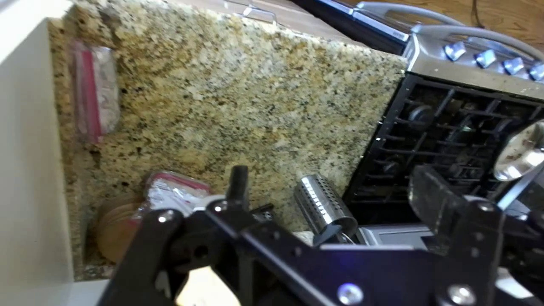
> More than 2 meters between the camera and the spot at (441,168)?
No.
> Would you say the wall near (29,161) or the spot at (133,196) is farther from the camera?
spot at (133,196)
